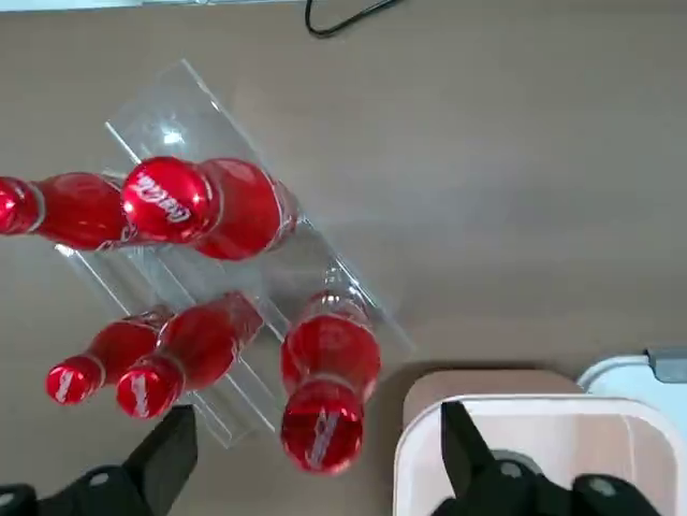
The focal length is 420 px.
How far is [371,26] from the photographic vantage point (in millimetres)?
442

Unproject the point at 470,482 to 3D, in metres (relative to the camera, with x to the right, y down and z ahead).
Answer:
(0.030, 0.052, 0.098)

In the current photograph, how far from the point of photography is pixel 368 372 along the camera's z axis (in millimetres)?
181

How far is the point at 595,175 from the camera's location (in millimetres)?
452

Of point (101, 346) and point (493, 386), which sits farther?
point (493, 386)

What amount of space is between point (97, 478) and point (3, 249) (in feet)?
1.642

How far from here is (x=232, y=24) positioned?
444 millimetres

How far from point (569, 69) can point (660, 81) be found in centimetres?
9.8

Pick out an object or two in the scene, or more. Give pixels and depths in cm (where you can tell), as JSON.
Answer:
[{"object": "clear rack", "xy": [215, 280]}, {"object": "Coca-Cola bottle", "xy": [322, 392], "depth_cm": 14.2}]

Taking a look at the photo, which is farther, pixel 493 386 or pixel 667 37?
pixel 667 37

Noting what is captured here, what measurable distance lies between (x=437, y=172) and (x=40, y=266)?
0.460 meters

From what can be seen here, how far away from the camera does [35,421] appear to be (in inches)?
19.00

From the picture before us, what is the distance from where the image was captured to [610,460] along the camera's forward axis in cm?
41.4

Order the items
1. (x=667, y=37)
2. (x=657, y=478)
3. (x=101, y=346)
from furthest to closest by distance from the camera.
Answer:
(x=667, y=37) → (x=657, y=478) → (x=101, y=346)

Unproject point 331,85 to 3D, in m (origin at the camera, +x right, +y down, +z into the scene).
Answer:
(-0.015, -0.188, 0.448)

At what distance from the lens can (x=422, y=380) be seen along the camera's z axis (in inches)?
17.93

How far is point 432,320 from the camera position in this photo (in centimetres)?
46.9

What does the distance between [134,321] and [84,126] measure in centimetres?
25.4
